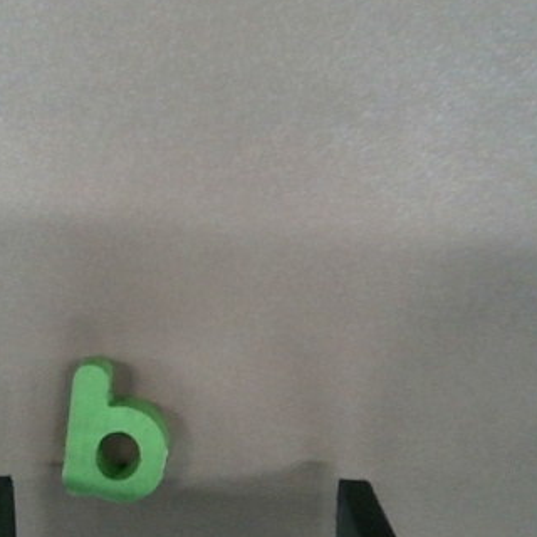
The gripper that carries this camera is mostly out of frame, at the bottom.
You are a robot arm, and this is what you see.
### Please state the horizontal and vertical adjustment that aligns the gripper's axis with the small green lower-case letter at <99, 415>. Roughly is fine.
Left by 2 cm, up by 3 cm.

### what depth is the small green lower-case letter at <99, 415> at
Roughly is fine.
15 cm.

